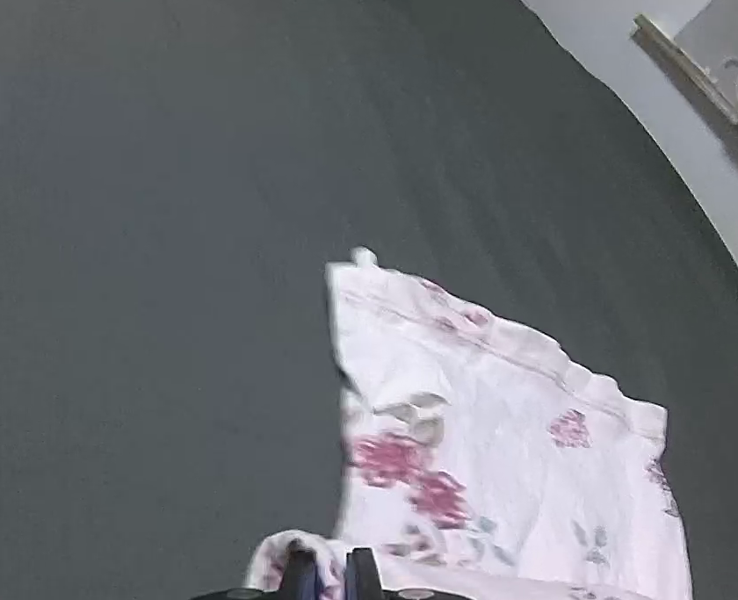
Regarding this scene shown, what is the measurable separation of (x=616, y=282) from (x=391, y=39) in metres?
0.271

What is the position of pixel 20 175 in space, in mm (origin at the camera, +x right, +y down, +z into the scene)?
(-123, -49, 209)

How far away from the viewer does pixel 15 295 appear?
17.9 cm

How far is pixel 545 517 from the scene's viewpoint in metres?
0.240

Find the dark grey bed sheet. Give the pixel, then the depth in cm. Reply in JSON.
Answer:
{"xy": [18, 240], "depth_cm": 19.2}

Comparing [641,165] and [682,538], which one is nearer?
[682,538]

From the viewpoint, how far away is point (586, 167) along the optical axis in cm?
61.6

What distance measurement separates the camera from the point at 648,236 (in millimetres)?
596

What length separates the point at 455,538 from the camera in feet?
0.684

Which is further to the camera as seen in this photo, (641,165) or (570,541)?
(641,165)

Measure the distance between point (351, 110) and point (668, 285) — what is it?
1.081 ft

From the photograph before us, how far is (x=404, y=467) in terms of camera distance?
0.219 metres

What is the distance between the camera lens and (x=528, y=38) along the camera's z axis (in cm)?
89.9

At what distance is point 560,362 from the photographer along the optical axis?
318 mm

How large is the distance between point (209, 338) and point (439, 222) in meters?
0.181

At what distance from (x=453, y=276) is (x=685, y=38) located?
849 mm

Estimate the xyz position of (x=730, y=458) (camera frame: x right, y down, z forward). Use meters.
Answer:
(0.269, 0.106, 0.421)
